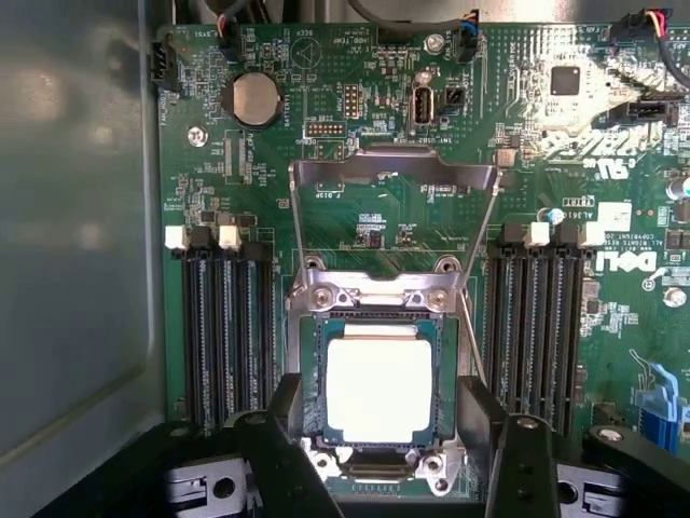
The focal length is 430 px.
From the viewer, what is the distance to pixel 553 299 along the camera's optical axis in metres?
0.169

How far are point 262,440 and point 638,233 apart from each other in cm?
16.5

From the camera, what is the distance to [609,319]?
6.82 inches

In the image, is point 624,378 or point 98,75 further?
point 624,378

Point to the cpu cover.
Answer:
[322, 175]

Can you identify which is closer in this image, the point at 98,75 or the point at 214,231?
the point at 98,75

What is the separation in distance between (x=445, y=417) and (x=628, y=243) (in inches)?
4.02

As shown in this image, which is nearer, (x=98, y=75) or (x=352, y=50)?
(x=98, y=75)

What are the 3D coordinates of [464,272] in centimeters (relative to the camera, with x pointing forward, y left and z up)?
(17.2, -4.8, -0.3)

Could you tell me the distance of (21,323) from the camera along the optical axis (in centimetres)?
10.5

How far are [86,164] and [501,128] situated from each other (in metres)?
0.149

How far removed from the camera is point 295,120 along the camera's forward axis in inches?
6.66

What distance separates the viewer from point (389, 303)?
16.8cm

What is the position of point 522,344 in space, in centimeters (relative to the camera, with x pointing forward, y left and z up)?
(17.2, -7.2, -3.3)

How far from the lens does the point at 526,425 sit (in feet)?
0.327

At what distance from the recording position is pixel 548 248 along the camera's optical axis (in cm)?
15.8

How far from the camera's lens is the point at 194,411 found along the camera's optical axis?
7.09 inches

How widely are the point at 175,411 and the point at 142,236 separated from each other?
0.250ft
